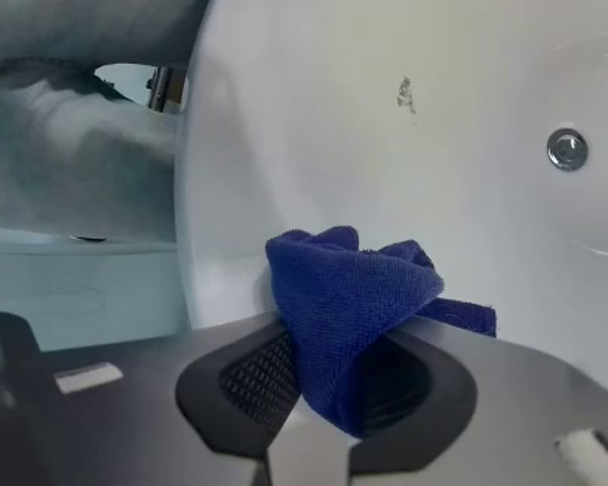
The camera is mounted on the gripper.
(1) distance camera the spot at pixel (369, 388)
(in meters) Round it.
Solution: 0.09 meters, roughly.
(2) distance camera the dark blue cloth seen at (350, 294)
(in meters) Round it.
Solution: 0.08 meters, roughly.
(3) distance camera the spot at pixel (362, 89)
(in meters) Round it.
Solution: 0.17 meters, roughly.
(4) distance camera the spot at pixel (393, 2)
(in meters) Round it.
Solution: 0.14 meters, roughly.
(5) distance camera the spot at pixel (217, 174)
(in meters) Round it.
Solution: 0.15 meters, roughly.
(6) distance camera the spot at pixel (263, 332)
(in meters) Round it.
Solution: 0.09 meters, roughly.
